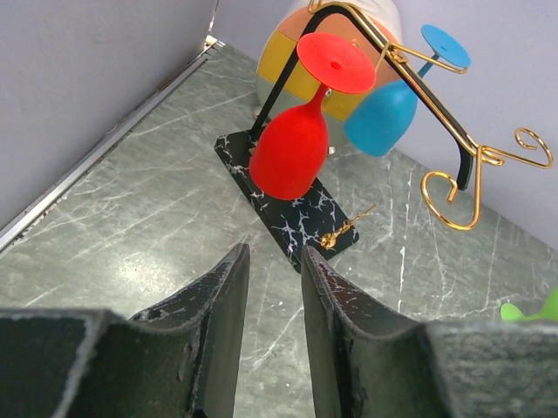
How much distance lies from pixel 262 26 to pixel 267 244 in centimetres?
47.5

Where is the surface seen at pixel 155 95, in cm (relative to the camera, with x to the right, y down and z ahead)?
(-21.5, -20.4, 59.6)

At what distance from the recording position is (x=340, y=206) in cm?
62.0

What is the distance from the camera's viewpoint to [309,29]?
433 mm

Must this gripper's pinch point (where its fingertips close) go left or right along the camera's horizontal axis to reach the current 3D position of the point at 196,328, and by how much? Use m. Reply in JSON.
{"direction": "left", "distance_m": 0.017}

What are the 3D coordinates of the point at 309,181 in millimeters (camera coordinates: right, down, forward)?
(37, -34, 395)

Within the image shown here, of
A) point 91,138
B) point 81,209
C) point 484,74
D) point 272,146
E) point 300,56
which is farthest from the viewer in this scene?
point 484,74

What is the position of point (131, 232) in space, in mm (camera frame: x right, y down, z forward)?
(-188, 28, 435)

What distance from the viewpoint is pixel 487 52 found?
1.993 feet

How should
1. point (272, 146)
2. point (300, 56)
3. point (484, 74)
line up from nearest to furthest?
point (300, 56) → point (272, 146) → point (484, 74)

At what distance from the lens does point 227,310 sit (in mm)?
86

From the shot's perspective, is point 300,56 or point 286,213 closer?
point 300,56

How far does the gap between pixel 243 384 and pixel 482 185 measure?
0.717 meters

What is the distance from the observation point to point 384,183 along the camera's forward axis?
712 mm

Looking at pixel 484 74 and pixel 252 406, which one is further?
pixel 484 74

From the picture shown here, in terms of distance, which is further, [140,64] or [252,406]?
[140,64]

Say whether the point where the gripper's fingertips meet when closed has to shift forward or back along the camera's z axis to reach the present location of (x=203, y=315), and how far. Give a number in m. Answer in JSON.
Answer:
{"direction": "back", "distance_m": 0.073}

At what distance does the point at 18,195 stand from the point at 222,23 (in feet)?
1.769

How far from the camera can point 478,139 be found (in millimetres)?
729

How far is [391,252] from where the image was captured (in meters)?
0.612

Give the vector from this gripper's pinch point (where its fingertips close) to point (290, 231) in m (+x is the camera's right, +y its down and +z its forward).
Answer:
(0.018, 0.012, 0.369)

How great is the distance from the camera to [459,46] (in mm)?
430

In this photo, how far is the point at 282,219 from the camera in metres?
0.523

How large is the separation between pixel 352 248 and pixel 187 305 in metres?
0.518

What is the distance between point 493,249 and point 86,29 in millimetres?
839

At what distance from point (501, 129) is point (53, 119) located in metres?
0.785

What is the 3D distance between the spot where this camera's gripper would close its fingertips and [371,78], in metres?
0.215
